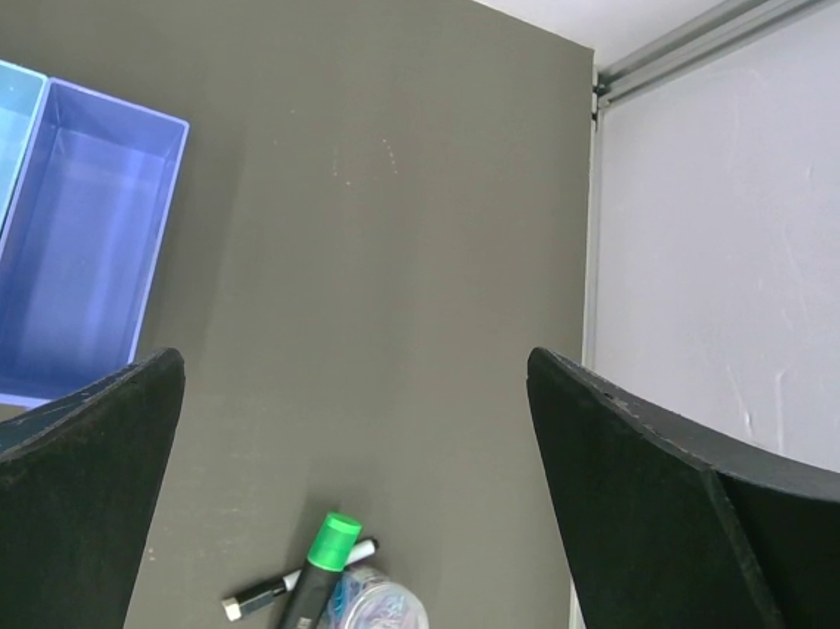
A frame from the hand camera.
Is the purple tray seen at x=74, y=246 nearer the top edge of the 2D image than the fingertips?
yes

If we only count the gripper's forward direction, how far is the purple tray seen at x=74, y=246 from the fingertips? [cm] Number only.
16.8

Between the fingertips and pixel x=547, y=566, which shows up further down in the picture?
pixel x=547, y=566

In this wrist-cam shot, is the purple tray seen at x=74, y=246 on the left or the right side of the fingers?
left

